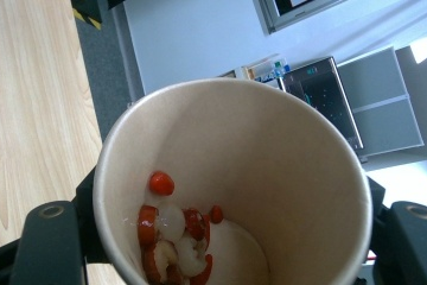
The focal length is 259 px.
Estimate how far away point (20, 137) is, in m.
0.352
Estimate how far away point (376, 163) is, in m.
3.045
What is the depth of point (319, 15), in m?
1.219
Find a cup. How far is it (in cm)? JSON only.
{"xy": [229, 178], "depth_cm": 12.8}
